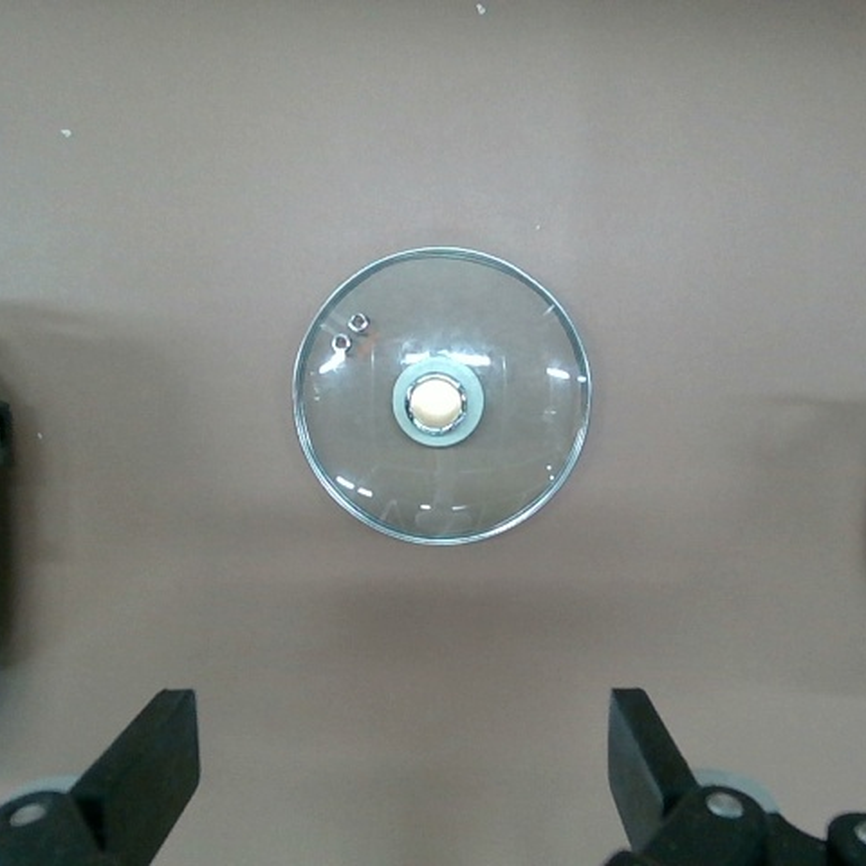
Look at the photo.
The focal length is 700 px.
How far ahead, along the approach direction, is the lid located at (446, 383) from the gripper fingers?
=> 36.0 centimeters.
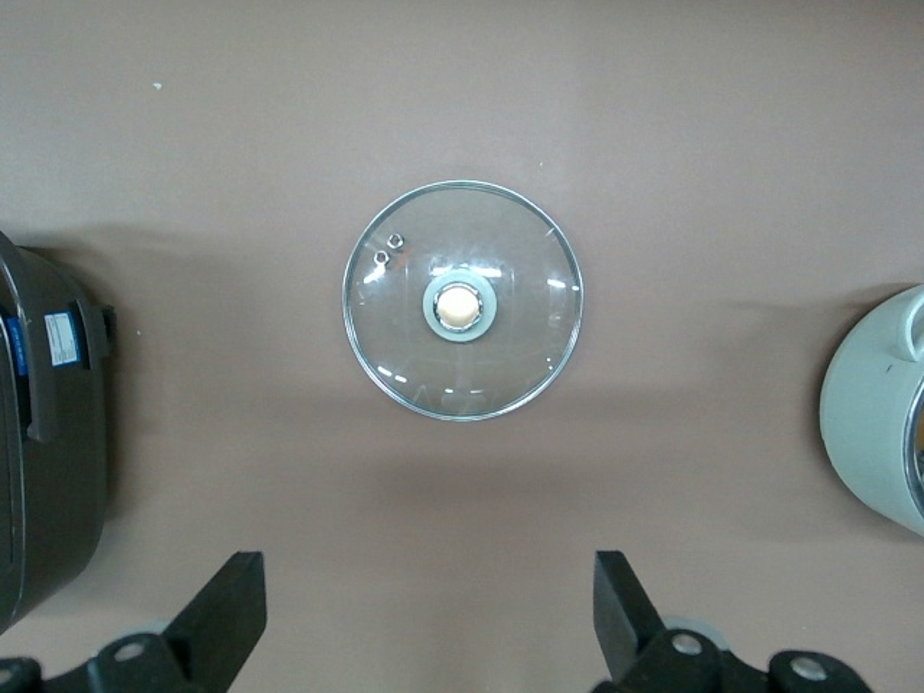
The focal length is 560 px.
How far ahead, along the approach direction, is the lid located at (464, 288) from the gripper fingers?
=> 35.7 centimeters.
